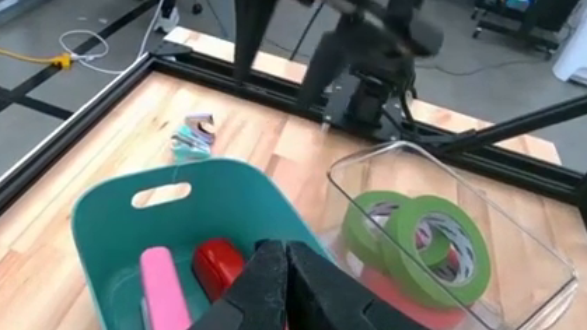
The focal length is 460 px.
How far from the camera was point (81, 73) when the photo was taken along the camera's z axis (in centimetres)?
221.4

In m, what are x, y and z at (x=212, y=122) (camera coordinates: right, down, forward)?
(-0.125, -0.065, 0.686)

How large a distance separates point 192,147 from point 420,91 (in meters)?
2.471

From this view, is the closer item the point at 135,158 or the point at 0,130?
the point at 135,158

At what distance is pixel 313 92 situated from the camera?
12.38 inches

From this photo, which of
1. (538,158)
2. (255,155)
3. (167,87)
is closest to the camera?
(255,155)

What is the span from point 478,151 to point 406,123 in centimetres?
12.2

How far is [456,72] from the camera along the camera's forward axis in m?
3.216

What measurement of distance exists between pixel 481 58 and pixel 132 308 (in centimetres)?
356.8

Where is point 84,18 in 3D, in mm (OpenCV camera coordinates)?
(-1270, -891, 2669)

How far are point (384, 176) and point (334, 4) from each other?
414 mm

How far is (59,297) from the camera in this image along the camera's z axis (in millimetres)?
416

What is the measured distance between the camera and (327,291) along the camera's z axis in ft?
0.257

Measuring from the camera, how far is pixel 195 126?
25.67 inches

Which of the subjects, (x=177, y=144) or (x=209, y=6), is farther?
(x=209, y=6)

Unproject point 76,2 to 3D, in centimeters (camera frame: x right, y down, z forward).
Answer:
(-139.3, -104.7, 281.2)

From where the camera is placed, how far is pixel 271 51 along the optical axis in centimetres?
290.4

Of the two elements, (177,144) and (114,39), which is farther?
(114,39)

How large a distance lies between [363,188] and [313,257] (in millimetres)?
571

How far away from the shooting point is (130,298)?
429 mm

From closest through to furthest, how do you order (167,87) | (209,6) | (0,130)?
(167,87)
(0,130)
(209,6)

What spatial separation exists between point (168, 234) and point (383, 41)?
11.21 inches

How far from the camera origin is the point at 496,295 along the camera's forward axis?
1.842ft
